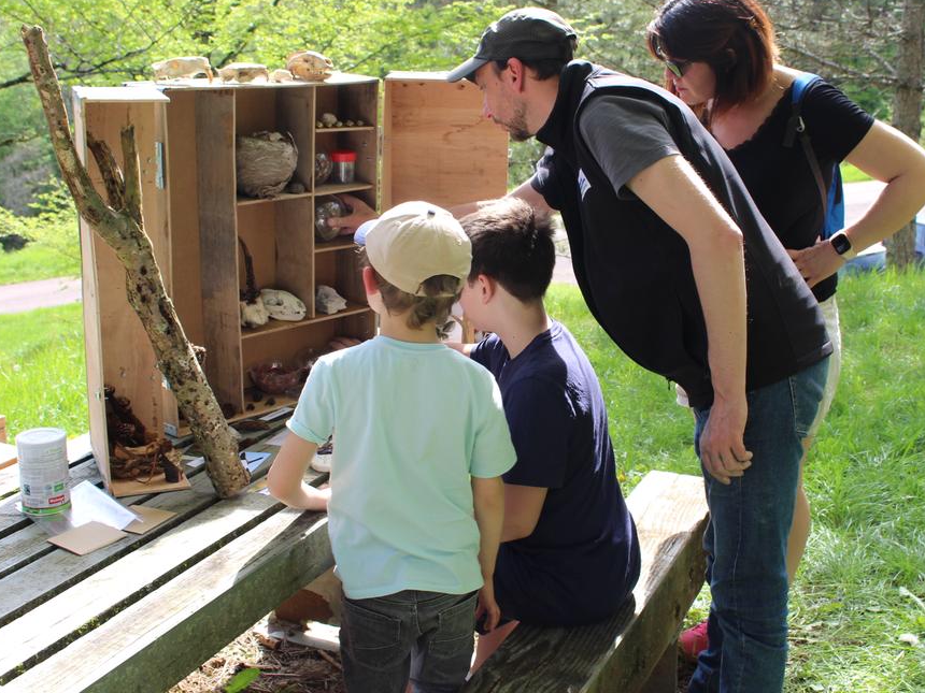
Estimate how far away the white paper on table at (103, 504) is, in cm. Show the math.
Edge pixels: (69, 516), (137, 516)
Real span ≈ 18.1 cm
Span in the image = 137 − 69 = 68 px
Focal length ≈ 970 px
Depth = focal length × real span / span in the image = 970 × 18.1 / 68 = 258.2 cm
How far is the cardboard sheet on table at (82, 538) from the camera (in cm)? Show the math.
Edge pixels: (47, 540), (126, 534)
Real span ≈ 19.7 cm
Span in the image = √((126 − 47)² + (540 − 534)²) = 79 px
Depth = focal length × real span / span in the image = 970 × 19.7 / 79 = 241.9 cm
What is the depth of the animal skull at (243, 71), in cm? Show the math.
Edge pixels: (217, 72), (269, 72)
Real span ≈ 17.7 cm
Span in the image = 269 − 217 = 52 px
Depth = focal length × real span / span in the image = 970 × 17.7 / 52 = 330.2 cm
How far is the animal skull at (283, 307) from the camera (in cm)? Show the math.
Edge pixels: (262, 304), (306, 307)
Real span ≈ 16.6 cm
Span in the image = √((306 − 262)² + (307 − 304)²) = 44 px
Depth = focal length × real span / span in the image = 970 × 16.6 / 44 = 366.0 cm
